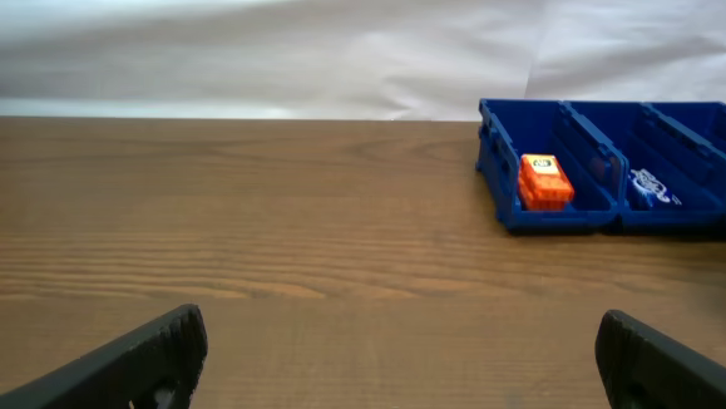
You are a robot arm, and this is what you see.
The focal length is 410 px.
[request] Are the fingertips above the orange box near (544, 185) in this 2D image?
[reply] No.
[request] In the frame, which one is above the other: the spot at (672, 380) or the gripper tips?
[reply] The gripper tips appear above the spot at (672, 380) in the frame.
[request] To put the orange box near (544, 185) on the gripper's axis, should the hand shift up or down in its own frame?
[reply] In the gripper's own frame, pointing straight at the orange box near (544, 185) requires the gripper to move down.
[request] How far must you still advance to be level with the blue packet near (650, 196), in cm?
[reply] Looking down the gripper's axis, the fingertips are behind the blue packet near (650, 196) by 28.8 cm.
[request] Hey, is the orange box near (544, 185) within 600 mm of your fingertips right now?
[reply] yes
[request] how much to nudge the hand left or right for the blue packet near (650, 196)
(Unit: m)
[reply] Centering the tool tip on the blue packet near (650, 196) calls for a sideways translation of 0.230 m to the right.
